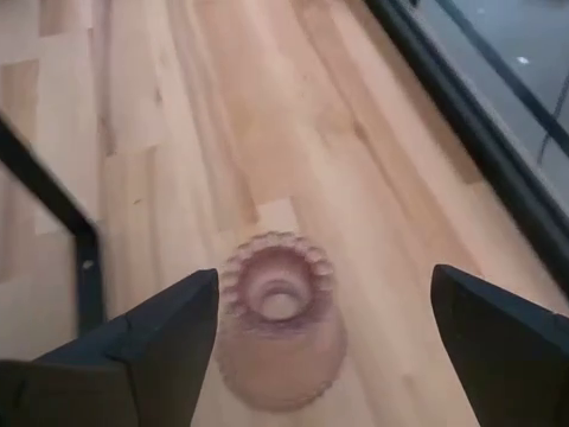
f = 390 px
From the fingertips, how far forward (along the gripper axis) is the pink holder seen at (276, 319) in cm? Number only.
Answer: 1.5
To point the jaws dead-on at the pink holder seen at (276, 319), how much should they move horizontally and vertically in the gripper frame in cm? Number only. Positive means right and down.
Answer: (-1.6, 2.4)
